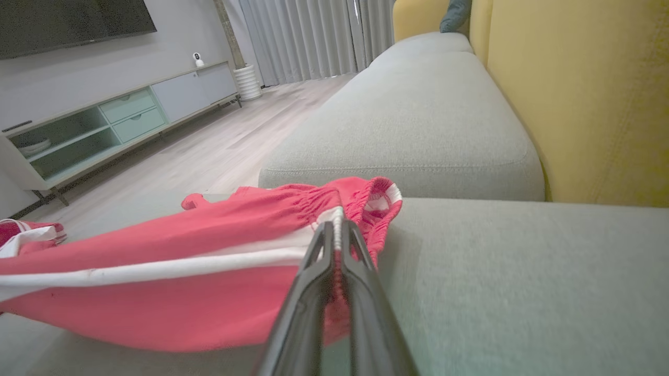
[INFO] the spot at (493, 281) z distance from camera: 0.2 m
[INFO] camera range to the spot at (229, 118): 2.6 m
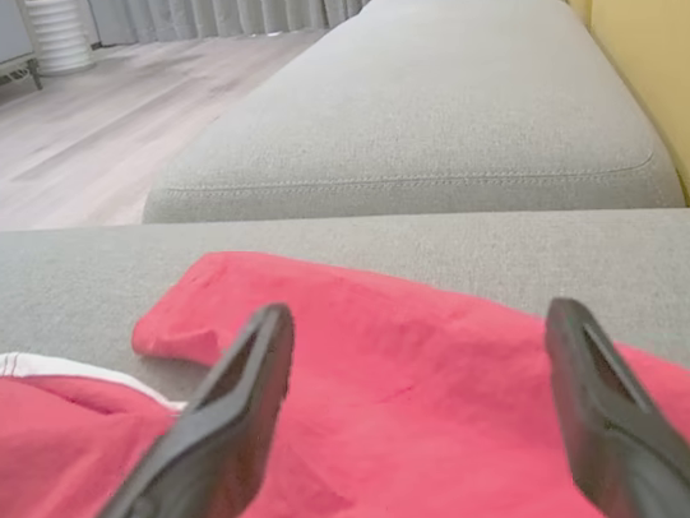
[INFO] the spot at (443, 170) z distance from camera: 0.6 m
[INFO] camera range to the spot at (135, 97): 2.7 m
